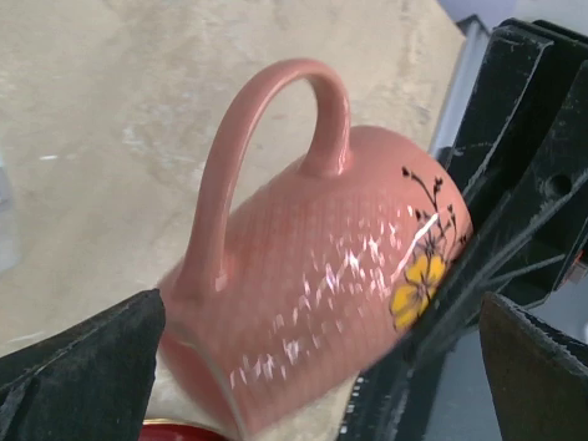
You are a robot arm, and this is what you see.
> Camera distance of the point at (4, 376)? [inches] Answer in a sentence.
From the viewpoint of this photo, the point at (4, 376) is 3.6 inches away.
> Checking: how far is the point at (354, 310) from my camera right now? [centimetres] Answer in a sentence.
The distance from the camera to the point at (354, 310) is 16.7 centimetres.
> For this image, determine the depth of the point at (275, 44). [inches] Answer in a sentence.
Relative to the camera, the point at (275, 44) sits at a depth of 19.0 inches.
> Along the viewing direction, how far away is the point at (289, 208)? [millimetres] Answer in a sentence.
The point at (289, 208) is at a depth of 175 millimetres.
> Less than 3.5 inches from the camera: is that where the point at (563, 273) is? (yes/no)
No.
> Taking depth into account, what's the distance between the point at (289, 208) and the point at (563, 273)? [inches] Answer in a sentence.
The real-world distance between the point at (289, 208) and the point at (563, 273) is approximately 4.7 inches.
